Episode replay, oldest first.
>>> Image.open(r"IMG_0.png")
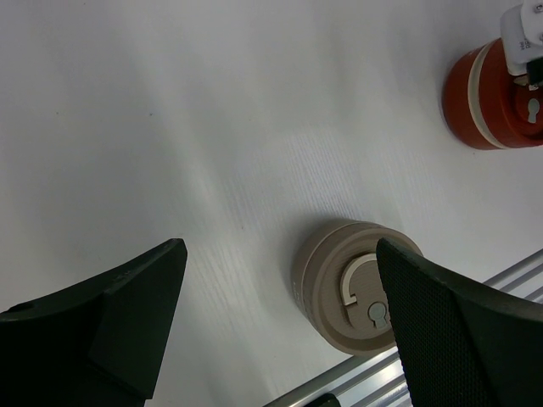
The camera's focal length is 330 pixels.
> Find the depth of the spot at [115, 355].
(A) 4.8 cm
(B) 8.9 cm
B
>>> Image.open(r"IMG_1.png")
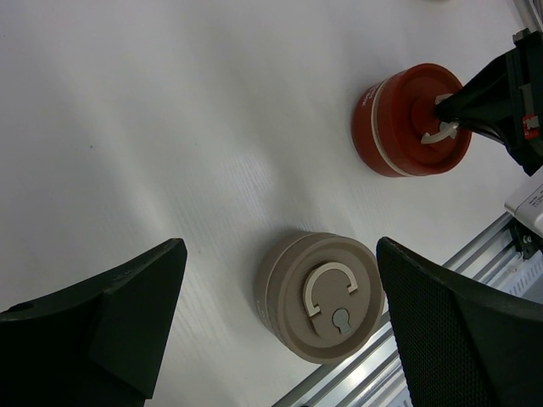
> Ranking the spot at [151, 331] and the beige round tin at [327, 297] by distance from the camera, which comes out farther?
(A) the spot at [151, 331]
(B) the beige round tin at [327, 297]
B
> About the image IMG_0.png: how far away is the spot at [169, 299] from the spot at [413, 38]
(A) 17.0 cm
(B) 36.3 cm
B
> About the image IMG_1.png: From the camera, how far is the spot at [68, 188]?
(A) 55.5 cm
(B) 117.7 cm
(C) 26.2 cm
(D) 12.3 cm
C
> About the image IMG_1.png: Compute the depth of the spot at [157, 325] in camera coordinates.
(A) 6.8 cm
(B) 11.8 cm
B
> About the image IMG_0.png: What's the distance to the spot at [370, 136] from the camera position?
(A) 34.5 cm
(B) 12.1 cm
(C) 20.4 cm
A
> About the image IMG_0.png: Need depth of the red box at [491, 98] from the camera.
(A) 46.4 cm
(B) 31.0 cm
B
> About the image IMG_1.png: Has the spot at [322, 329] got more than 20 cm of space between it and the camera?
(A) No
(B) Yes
B
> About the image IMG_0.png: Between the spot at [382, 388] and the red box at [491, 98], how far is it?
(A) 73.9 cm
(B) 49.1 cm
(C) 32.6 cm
C
